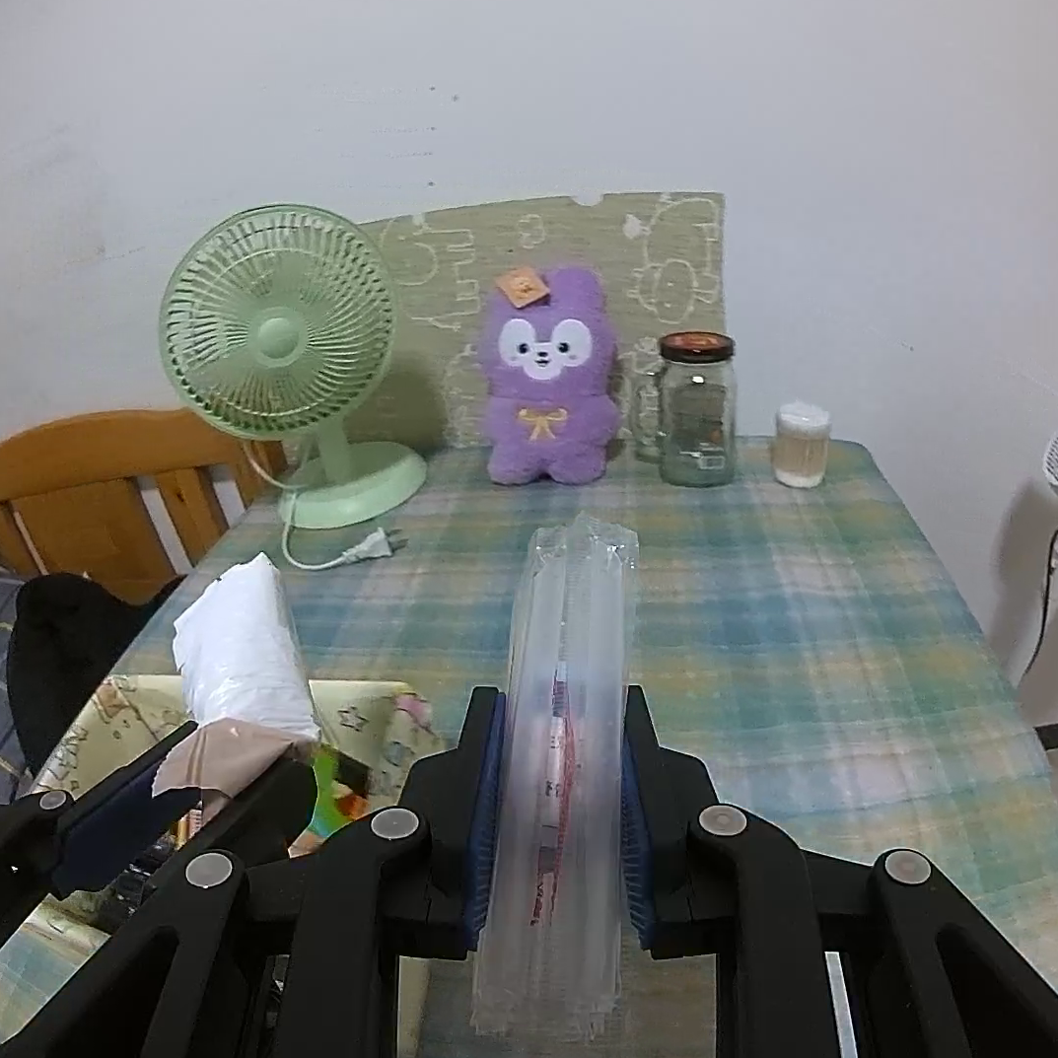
Pulling a string tight with the green desk fan as the anchor and the purple plush toy as the far end, which way does it stretch in the image, right or left?
Answer: right
When the purple plush toy is pulled away from the green desk fan, which side of the purple plush toy goes last, left or right?
Answer: left
Which vertical edge of the picture, left or right, is furthest from the small white container at pixel (803, 428)?
Answer: left
If the photo were rotated a quarter turn counterclockwise, would the small white container at pixel (803, 428) end up nearer the top or bottom?
Answer: top
